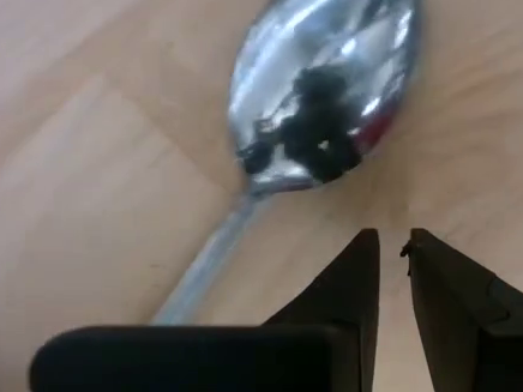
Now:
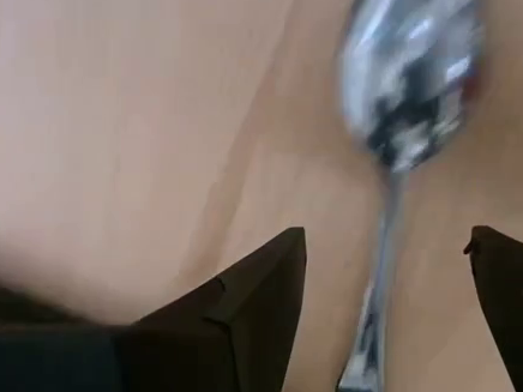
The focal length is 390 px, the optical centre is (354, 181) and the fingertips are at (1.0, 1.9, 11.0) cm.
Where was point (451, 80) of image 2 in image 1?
[360, 115]
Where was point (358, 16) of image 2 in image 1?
out of view
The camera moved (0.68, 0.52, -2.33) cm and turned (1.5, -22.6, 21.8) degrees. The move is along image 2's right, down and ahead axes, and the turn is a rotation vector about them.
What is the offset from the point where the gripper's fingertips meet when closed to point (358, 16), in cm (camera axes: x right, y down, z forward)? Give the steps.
Same point in image 1: out of view, so can't triangulate
Depth ≈ 11.0 cm
Right of the camera = (x - centre x) · depth / focal length = (358 - 354) · 11.0 / 390 = 0.1 cm
Down from the camera = (y - centre y) · depth / focal length = (16 - 181) · 11.0 / 390 = -4.7 cm
From the fingertips = (right, down, depth) - fingertips = (0.1, -4.7, 11.0) - (1.0, 1.9, 11.0) = (-0.9, -6.6, 0.0) cm
Is that point where the fingertips would close? no
